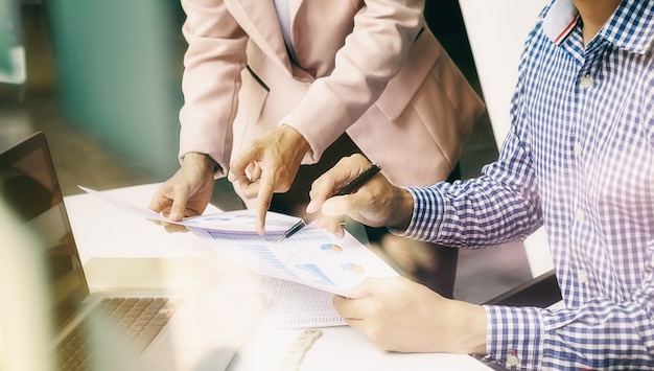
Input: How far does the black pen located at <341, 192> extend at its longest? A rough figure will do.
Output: ~13 cm
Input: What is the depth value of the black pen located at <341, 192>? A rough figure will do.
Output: ~99 cm
